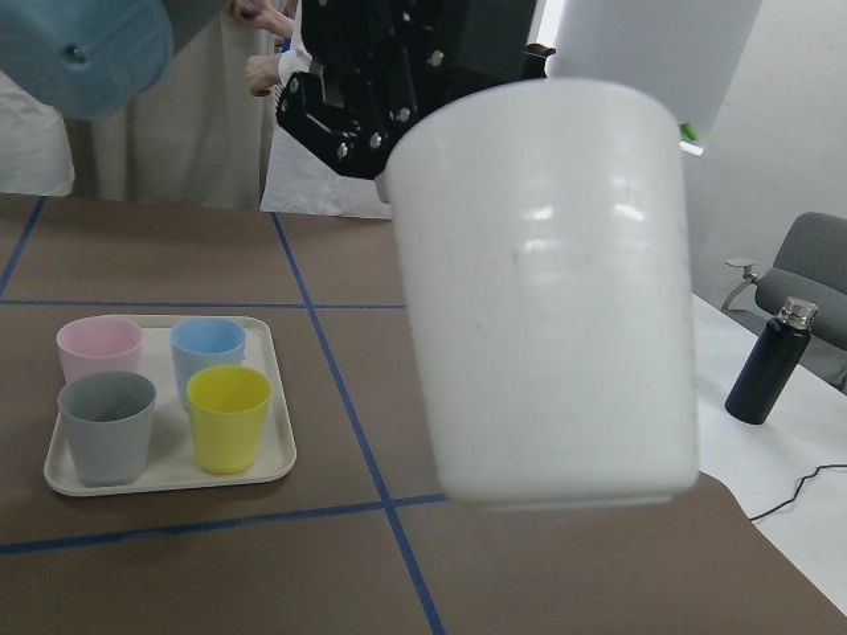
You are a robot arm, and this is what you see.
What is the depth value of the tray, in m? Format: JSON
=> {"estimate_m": 0.579}
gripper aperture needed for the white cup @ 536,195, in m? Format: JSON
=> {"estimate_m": 0.067}
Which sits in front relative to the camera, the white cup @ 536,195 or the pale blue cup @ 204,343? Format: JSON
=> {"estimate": "white cup"}
